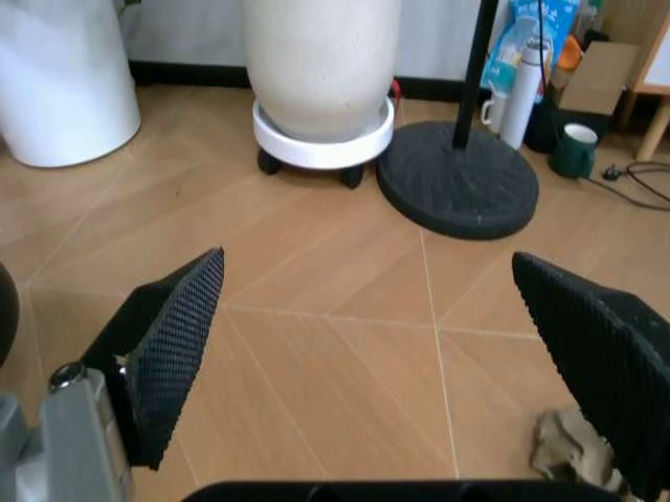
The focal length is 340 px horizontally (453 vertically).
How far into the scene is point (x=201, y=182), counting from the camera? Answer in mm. Around 906 mm.
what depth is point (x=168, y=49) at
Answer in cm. Somewhere near 125.6 cm.
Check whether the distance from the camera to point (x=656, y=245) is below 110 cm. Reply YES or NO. YES.
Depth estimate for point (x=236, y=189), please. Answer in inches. 34.9 in.
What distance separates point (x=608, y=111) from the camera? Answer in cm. It's about 94.6 cm away.
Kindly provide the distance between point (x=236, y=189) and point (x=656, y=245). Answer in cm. Around 102.8 cm.
